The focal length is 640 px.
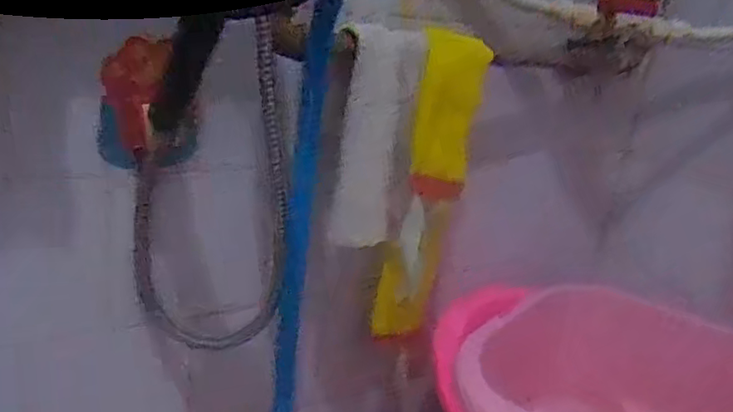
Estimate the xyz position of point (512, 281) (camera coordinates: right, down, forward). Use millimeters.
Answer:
(192, 99, 841)

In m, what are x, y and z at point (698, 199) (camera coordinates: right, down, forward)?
(0.425, -0.008, 0.815)

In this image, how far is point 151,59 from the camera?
0.518m

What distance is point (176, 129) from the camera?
54.9cm

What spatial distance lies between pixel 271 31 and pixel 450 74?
176 mm

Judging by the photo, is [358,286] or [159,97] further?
[358,286]

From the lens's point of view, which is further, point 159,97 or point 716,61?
point 716,61

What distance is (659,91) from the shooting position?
0.811 m

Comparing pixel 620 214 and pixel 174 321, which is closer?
pixel 174 321

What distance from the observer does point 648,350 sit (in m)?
0.781

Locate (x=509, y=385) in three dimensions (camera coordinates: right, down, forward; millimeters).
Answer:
(193, 242, 857)

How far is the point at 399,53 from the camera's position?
1.826 feet

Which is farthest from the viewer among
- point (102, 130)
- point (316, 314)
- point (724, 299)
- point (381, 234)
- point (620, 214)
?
point (620, 214)

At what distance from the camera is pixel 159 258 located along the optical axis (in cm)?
58.1

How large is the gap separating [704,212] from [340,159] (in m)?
0.518

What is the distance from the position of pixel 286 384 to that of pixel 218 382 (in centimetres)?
12.2

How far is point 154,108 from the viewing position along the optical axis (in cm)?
53.3

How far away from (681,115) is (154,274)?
65.1 cm

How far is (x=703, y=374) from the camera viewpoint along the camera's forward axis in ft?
2.431

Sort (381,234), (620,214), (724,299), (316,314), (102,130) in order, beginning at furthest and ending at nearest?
(620,214) > (724,299) > (316,314) > (381,234) > (102,130)

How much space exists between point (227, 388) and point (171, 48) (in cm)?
37.2

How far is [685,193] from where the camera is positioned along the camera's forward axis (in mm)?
830

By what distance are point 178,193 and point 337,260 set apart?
199mm
